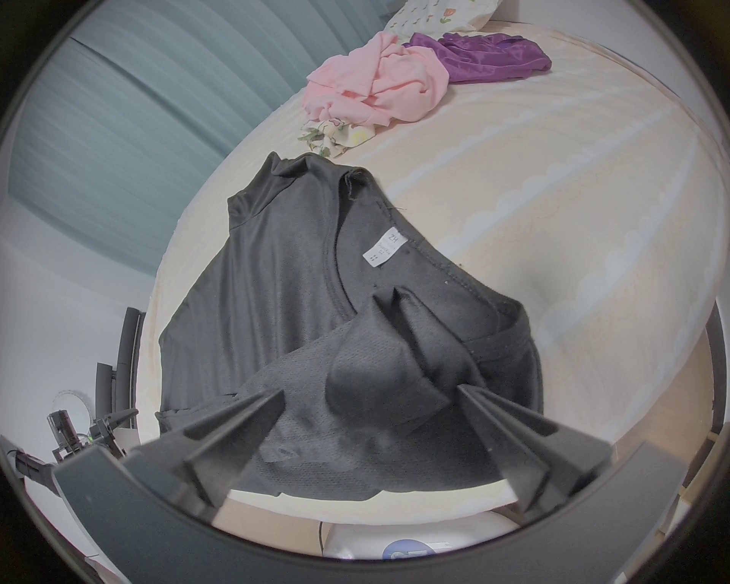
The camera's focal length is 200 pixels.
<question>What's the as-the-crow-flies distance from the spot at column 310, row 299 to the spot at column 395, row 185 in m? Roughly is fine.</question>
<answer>roughly 0.12 m</answer>
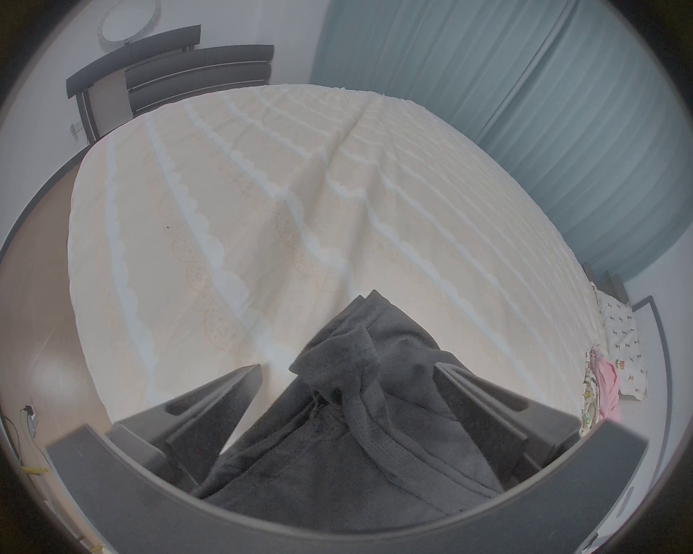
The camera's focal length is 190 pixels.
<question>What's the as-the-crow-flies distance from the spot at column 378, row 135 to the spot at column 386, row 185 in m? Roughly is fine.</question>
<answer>roughly 0.18 m</answer>
